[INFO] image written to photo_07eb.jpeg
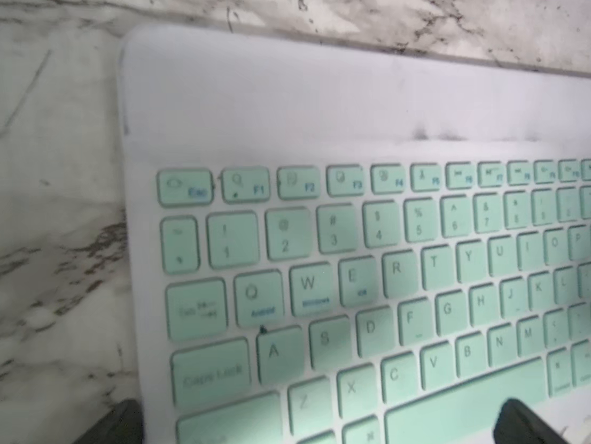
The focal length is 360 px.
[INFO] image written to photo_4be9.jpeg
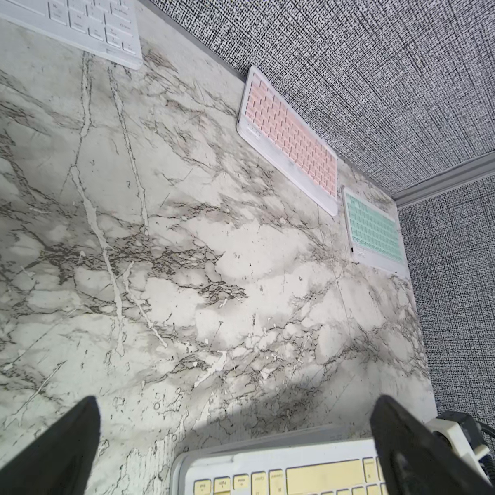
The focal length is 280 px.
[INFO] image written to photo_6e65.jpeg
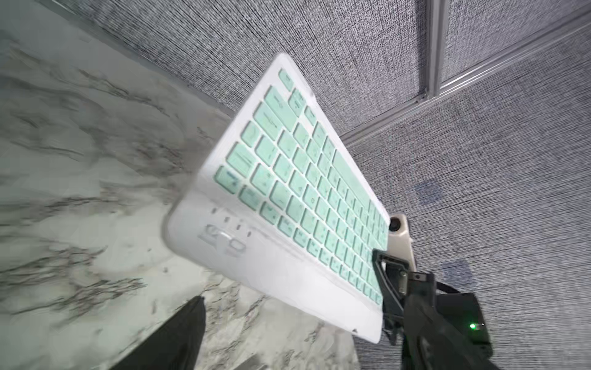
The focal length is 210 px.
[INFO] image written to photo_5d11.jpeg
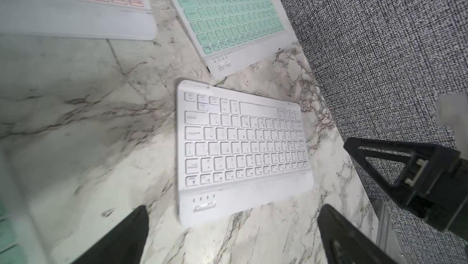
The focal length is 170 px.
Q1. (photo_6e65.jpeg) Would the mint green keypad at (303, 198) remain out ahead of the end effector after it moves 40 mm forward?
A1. yes

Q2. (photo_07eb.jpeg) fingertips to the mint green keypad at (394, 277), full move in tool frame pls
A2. 27 mm right, then 16 mm up, then 36 mm forward

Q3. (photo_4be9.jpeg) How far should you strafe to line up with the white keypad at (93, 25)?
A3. 142 mm left

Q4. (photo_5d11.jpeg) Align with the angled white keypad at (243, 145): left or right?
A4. right

